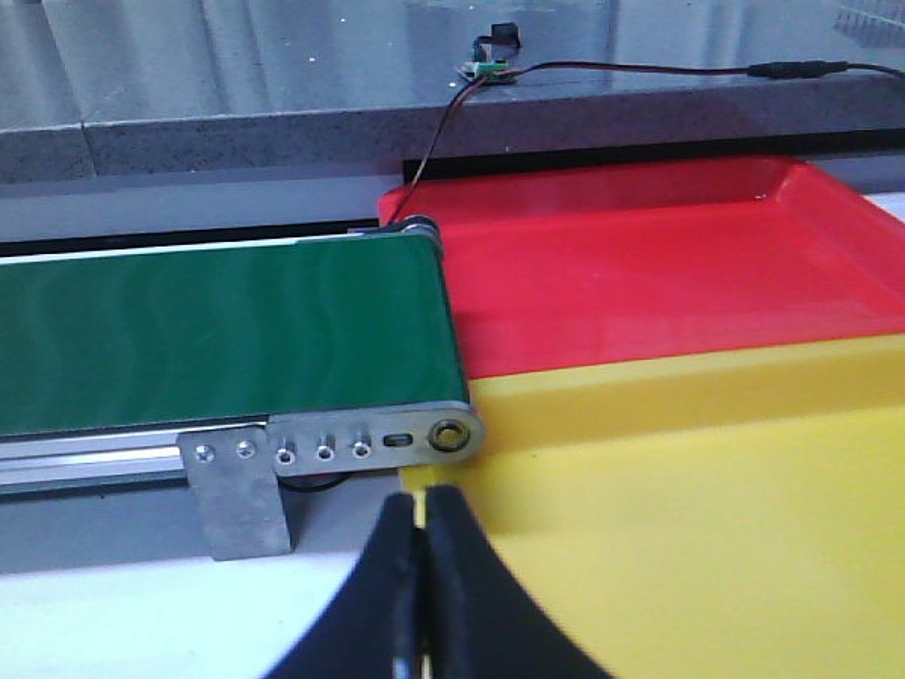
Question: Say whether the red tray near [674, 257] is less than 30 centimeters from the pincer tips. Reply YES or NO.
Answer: NO

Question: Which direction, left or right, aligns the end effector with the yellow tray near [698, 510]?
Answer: right

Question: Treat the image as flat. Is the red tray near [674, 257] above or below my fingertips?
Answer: above

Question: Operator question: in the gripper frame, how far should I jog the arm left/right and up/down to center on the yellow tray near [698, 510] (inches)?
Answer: right: 4.6 inches; down: 4.2 inches

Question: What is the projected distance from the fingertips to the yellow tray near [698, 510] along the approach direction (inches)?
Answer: 7.0 inches

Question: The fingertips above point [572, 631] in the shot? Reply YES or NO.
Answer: YES

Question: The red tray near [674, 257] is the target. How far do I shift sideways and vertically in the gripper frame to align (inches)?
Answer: right: 6.8 inches; down: 2.1 inches

